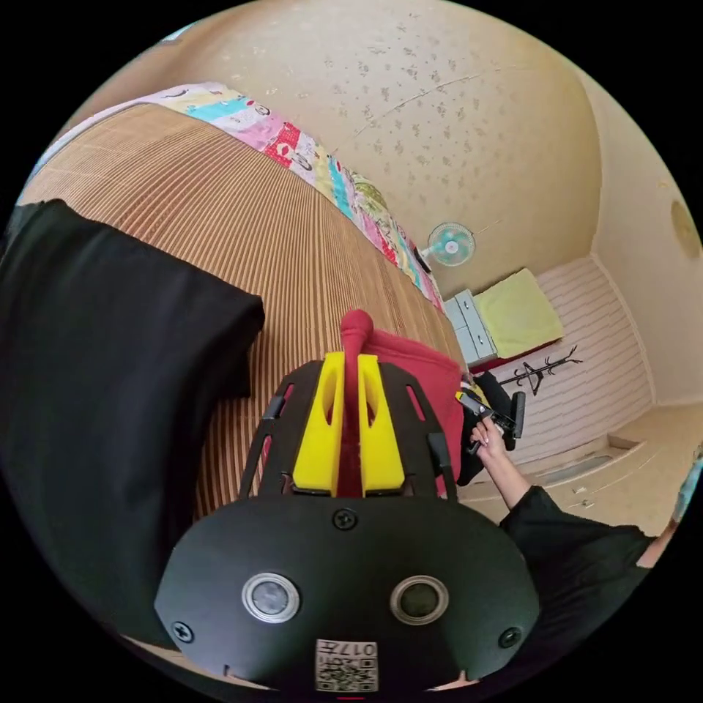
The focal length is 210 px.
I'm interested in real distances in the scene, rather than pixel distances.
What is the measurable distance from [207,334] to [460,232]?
62.57 inches

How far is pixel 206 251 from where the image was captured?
7.92 inches

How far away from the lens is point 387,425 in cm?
8.0

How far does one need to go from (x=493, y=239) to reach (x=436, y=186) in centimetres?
82.7

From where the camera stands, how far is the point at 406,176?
3.253 feet

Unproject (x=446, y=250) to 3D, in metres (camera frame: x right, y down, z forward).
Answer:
(0.675, -0.792, 1.301)

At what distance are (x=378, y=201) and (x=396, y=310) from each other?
0.76m

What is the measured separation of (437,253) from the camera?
1.35m

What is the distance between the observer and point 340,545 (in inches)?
1.57

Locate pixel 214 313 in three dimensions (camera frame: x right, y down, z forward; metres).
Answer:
(-0.110, -0.036, 0.139)

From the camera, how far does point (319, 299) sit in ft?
1.15

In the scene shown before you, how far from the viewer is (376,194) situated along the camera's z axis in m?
0.94

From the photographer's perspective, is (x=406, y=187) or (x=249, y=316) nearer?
(x=249, y=316)

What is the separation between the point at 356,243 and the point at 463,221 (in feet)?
4.38

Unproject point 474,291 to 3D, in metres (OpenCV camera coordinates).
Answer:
(1.453, -0.817, 2.177)

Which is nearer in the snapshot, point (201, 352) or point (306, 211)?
point (201, 352)

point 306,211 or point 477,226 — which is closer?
point 306,211

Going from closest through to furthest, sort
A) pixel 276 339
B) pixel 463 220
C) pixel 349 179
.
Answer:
pixel 276 339
pixel 349 179
pixel 463 220

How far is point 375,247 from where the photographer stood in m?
0.74

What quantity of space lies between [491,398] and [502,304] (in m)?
1.80

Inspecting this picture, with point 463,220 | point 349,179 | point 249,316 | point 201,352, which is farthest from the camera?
point 463,220

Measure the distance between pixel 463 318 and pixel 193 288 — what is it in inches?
95.60

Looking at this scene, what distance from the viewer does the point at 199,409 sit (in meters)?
0.12
